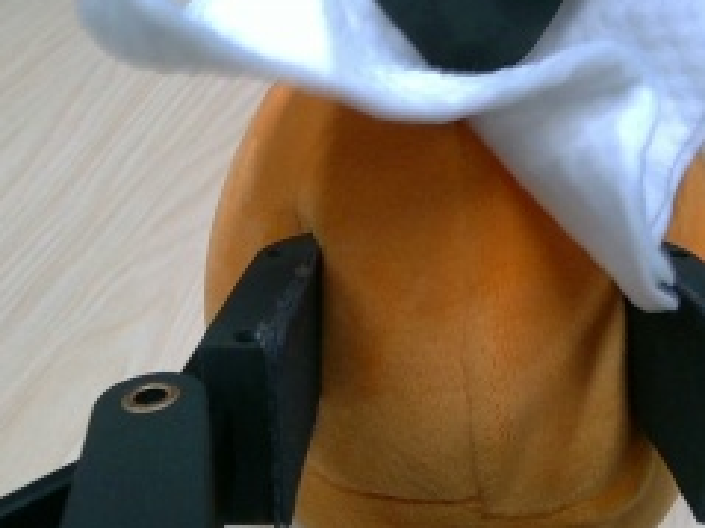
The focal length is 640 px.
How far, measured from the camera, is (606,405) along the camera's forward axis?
0.087 metres

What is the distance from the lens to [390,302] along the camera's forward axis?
3.45 inches

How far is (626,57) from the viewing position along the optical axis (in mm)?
73

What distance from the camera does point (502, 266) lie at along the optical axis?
83 mm

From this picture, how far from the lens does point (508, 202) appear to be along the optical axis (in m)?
0.082

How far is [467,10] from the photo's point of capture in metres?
0.076

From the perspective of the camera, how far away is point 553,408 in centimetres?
8.4

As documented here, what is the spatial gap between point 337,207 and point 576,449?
47mm

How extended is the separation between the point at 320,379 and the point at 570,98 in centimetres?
5.2

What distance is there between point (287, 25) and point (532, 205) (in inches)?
1.49

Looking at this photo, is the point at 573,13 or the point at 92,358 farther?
the point at 92,358

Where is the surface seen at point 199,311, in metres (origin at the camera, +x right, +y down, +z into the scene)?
(-0.054, 0.017, 0.234)

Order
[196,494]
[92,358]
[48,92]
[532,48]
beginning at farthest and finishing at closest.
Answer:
[48,92] > [92,358] > [532,48] > [196,494]

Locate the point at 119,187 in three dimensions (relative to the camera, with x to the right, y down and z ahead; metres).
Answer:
(-0.103, -0.035, 0.295)

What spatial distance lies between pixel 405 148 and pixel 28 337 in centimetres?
20.0

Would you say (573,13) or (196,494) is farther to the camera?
(573,13)

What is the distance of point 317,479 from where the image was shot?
3.73 inches

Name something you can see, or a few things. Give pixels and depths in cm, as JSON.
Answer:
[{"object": "toy", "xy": [467, 373], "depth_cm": 8.3}, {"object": "wipe", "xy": [612, 75], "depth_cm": 6.8}]
